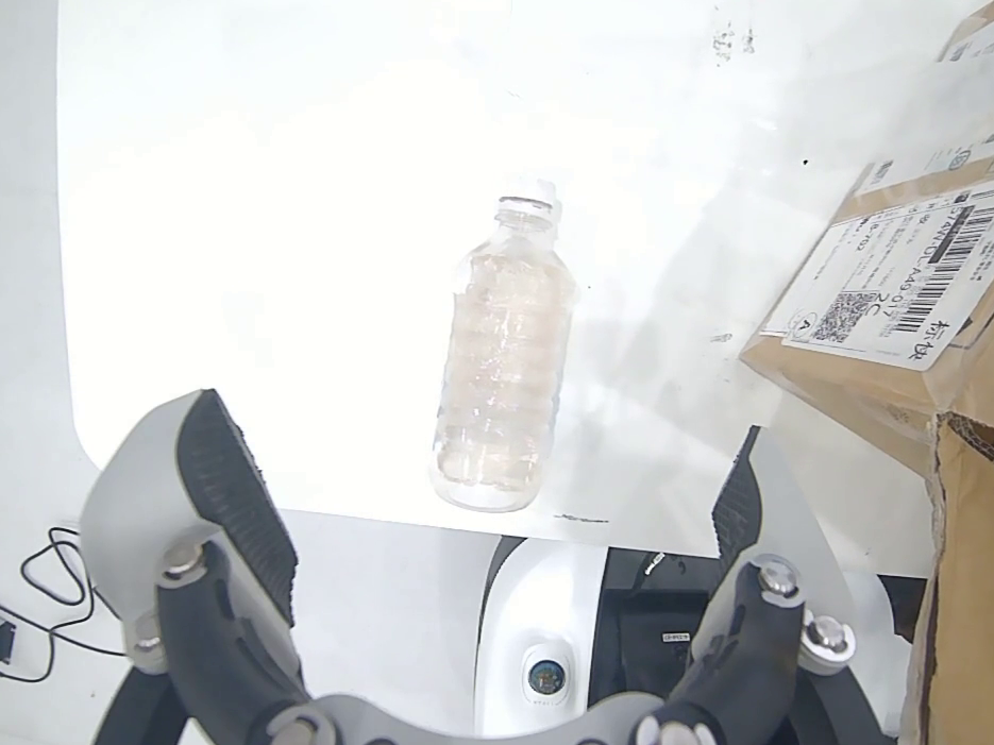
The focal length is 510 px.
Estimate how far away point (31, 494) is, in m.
1.047
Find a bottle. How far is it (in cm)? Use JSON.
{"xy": [501, 361], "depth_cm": 27.1}
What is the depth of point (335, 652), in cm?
108.6
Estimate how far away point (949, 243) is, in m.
0.185
